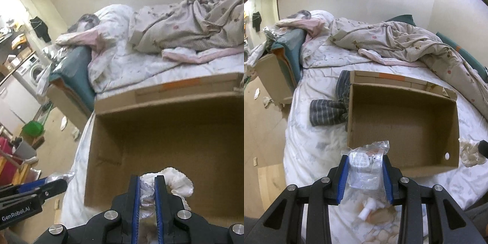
1. Is the cream fluffy cloth near (177, 181) at less than 0.091 m from the camera?
Nope
2. Camera distance of the spot at pixel (128, 64)?
0.872 m
3. Tell me how far it is between the spot at pixel (214, 109) and the cream fluffy cloth near (177, 181).
0.175 m
4. How far is the spot at pixel (43, 16) from where the picture was taken?
2.848 m
5. What's the as-the-crow-flies distance from the spot at pixel (43, 16) to the spot at pixel (128, 64)?
3.177 m
6. Find out if the spot at pixel (54, 108) is farther than 1 m from the camera
Yep
7. Estimate how far the spot at pixel (151, 2) lies from the spot at pixel (54, 108) in the physical scene.
1.919 m
